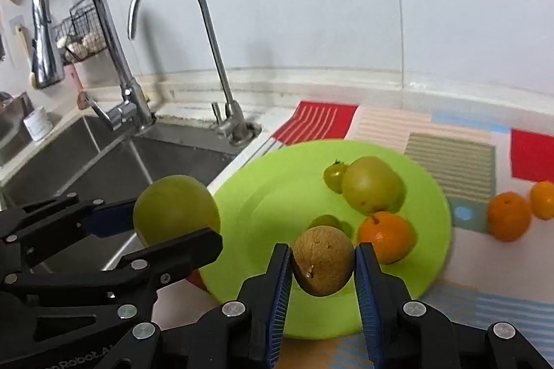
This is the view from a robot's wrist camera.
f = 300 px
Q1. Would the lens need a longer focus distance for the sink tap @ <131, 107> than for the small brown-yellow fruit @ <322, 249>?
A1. yes

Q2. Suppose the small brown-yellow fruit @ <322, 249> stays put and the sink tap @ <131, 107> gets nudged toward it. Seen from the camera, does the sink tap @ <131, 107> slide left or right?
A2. right

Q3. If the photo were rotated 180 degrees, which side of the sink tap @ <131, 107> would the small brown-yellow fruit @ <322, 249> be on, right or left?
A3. left

